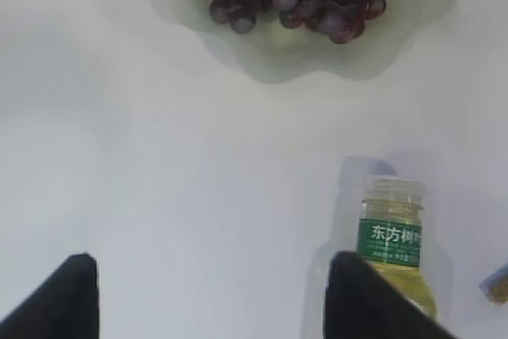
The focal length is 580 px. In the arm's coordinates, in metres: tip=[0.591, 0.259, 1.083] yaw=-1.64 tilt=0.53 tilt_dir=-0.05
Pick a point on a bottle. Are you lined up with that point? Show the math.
Bottle: pixel (392, 241)
Where the gripper would land: (207, 252)
Error right in the picture ≈ 0.121 m
Error up in the picture ≈ 0.010 m
Picture right, in the arm's axes = (cos(yaw), sin(yaw)) = (cos(-1.64), sin(-1.64)) = (-0.069, -0.998)
Picture up, in the arm's axes = (-sin(yaw), cos(yaw)) = (0.998, -0.069)
Move = error right * picture right + error up * picture up = 0.121 * (-0.069, -0.998) + 0.010 * (0.998, -0.069) = (0.002, -0.121) m
New position = tip + move = (0.591, 0.259) + (0.002, -0.121) = (0.593, 0.138) m
Distance to move = sqrt(0.002^2 + (-0.121)^2) = 0.121 m
Lined up (within 0.02 m)? 0.121 >= 0.02, so no
